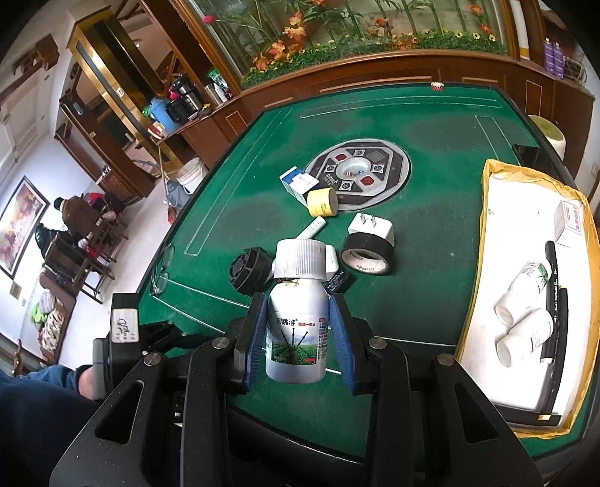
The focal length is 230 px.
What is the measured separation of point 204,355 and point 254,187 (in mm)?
407

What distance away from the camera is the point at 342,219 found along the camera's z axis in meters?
0.31

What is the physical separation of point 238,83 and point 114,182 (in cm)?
284.9

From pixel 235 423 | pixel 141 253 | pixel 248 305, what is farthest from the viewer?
pixel 141 253

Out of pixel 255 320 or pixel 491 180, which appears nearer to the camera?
pixel 255 320

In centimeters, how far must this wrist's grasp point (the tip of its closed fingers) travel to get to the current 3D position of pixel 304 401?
13.8

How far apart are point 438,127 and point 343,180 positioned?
0.23 meters

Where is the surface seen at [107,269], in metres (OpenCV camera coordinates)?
(-2.366, 0.288, 2.171)

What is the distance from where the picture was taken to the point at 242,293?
0.28m

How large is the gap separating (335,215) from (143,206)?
3380mm

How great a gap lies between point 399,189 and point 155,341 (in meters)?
0.37

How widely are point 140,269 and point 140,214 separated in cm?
123.3

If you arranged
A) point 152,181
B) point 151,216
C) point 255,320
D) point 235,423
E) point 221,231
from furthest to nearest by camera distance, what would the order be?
point 152,181, point 151,216, point 221,231, point 235,423, point 255,320

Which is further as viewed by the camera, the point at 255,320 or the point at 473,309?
the point at 473,309

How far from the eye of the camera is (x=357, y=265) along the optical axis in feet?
0.83

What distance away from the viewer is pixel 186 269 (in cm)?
38.5

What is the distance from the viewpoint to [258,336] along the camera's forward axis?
8.9 cm

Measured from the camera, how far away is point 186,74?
1.16 metres

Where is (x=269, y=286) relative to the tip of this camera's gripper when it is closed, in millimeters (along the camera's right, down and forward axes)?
(-37, 15, 165)

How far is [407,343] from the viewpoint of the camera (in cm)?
19.2

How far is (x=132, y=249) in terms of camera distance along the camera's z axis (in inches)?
86.12

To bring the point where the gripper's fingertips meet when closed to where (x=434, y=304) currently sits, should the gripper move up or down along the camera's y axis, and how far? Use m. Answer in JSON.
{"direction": "down", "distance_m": 0.023}

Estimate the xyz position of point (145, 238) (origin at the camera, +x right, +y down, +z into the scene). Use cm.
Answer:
(-167.7, -8.4, 217.2)

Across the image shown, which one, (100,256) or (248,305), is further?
(100,256)

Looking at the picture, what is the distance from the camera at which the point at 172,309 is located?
13.57 inches

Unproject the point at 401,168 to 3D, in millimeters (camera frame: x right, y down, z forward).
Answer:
(161, -121, 319)

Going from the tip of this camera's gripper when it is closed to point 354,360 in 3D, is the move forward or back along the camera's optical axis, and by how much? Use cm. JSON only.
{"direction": "back", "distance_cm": 6.0}
